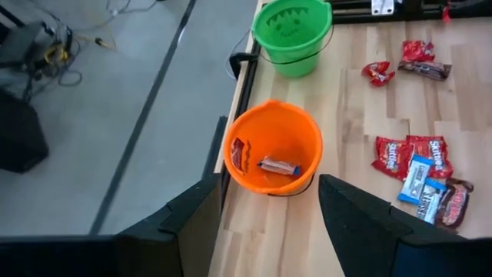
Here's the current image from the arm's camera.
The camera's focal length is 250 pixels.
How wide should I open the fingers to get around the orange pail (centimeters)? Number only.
16.8
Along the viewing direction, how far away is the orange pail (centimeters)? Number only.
51.4
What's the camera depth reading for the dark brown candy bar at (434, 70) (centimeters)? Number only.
53.0
